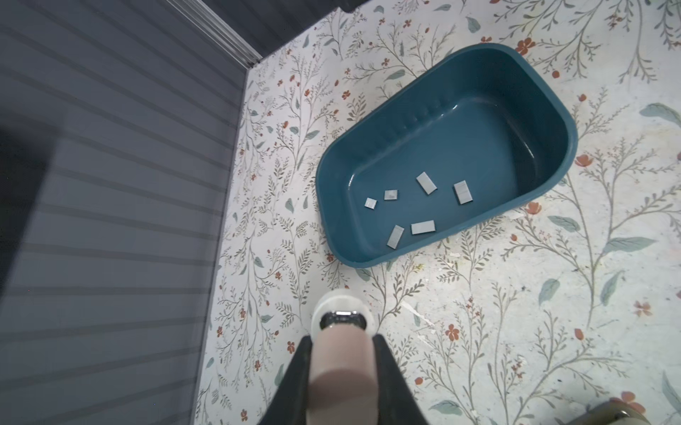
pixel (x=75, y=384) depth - 14.6 inches
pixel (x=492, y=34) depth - 11.8 inches
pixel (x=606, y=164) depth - 8.5 inches
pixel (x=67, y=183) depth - 15.0 inches
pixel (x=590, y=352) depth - 7.7 inches
